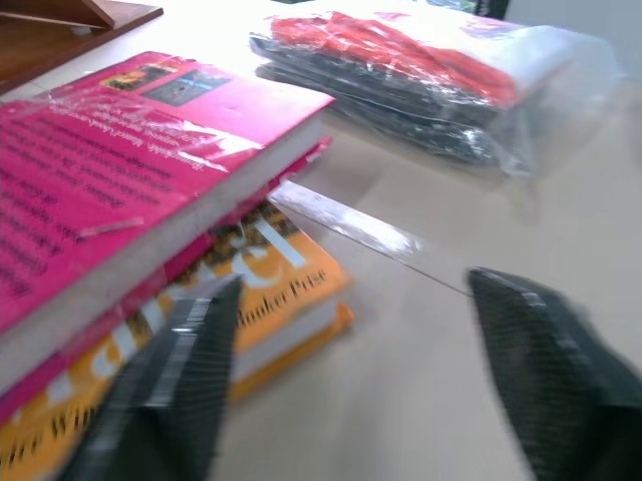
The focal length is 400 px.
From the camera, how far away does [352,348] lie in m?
0.15

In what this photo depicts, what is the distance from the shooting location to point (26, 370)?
0.12 m

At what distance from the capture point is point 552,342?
6.7cm

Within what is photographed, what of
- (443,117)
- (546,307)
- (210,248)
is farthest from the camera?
(443,117)

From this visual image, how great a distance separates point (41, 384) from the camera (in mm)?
127

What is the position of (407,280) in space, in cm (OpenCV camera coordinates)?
(4.2, 1.8, 17.9)

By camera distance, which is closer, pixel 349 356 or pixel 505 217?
pixel 349 356

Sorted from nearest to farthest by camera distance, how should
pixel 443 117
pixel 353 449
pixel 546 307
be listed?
pixel 546 307
pixel 353 449
pixel 443 117

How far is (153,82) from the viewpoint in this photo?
0.743 ft

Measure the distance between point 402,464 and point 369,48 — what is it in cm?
22.4

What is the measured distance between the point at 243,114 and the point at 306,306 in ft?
0.35

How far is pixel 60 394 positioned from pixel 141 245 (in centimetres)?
5.5

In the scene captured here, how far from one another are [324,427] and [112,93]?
0.681ft

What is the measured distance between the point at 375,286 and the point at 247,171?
2.99 inches

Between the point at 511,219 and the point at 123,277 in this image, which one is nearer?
the point at 123,277

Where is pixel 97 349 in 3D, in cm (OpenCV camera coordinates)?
(-7.7, 3.8, 13.7)

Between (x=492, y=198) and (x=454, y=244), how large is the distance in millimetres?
45

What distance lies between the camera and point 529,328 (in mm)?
73

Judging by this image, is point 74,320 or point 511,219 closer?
point 74,320

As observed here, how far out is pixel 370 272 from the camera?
183mm

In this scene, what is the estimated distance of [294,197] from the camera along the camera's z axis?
0.737ft

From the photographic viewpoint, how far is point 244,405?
134 mm

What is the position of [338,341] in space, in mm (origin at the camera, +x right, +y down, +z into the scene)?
(9, 39, 153)
